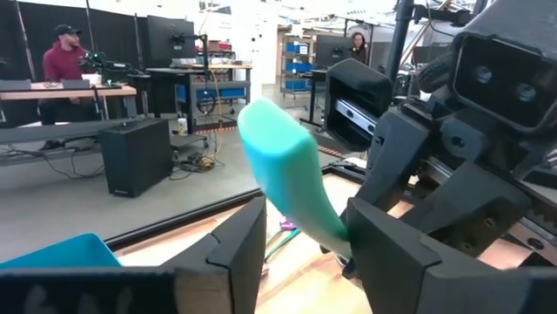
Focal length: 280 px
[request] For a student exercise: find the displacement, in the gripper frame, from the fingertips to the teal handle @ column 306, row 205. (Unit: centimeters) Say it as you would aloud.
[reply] zero centimetres to the left, two centimetres up, three centimetres back
